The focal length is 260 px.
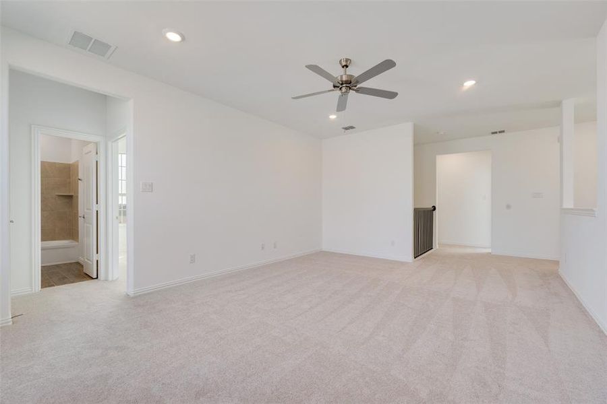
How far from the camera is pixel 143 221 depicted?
3162mm

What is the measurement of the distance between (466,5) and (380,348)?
107 inches

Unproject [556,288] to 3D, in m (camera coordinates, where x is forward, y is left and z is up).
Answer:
(3.37, -3.30, -1.13)

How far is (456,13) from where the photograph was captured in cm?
207

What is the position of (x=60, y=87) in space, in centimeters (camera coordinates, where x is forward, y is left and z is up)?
(350, 329, 156)

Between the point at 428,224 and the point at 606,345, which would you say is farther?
the point at 428,224

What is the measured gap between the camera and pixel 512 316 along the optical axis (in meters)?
2.51

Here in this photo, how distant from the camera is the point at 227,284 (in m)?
3.53

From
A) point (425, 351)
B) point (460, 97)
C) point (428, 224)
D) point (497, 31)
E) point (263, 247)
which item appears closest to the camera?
point (425, 351)

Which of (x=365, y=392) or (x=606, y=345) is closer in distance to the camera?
(x=365, y=392)

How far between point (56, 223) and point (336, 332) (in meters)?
5.99

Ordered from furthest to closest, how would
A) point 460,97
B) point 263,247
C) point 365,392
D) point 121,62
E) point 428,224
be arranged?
1. point 428,224
2. point 263,247
3. point 460,97
4. point 121,62
5. point 365,392

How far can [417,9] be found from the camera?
204 cm

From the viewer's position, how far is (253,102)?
3.98m

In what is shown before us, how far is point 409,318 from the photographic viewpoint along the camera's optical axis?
2.48 metres

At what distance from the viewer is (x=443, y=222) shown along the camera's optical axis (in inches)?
296

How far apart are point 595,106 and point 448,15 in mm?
3953

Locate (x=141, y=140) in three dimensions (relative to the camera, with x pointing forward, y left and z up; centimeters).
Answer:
(317, 198, 76)

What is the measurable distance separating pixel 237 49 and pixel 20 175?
10.0 feet

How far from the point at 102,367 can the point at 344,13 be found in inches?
124

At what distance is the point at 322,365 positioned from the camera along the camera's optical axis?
5.81 ft

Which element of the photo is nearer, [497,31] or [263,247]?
[497,31]

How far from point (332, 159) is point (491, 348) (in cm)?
480
